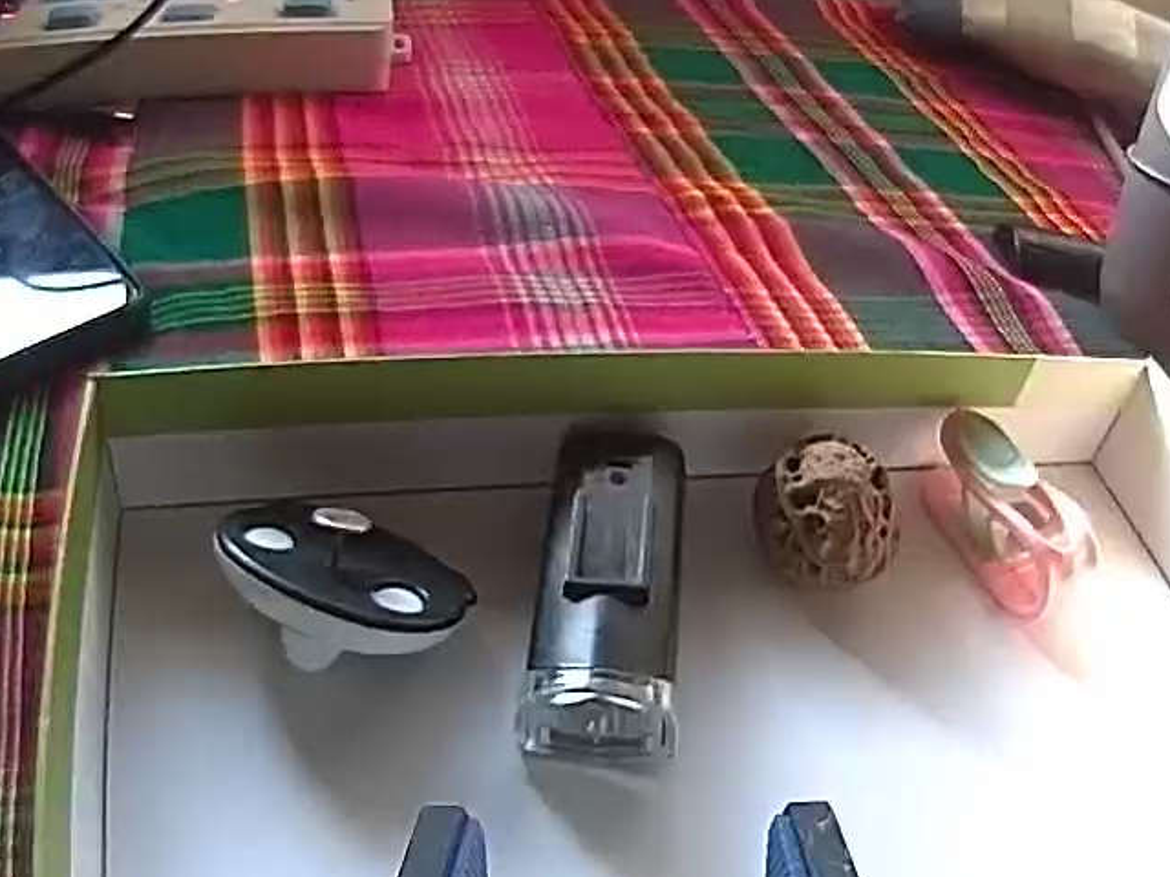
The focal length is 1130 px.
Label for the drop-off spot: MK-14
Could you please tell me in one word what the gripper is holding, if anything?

Nothing

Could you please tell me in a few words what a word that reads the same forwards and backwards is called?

A palindrome

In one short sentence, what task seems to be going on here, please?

An open gripper seems to be getting ready to pick up one of the small items in a shallow box.

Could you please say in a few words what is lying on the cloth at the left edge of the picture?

A dark device with a shiny screen

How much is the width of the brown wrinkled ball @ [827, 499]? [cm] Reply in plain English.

A gripper closing on the brown wrinkled ball @ [827, 499] needs an opening of about 2.8 centimetres.

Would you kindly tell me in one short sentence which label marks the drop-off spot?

The drop-off spot is labelled MK-14.

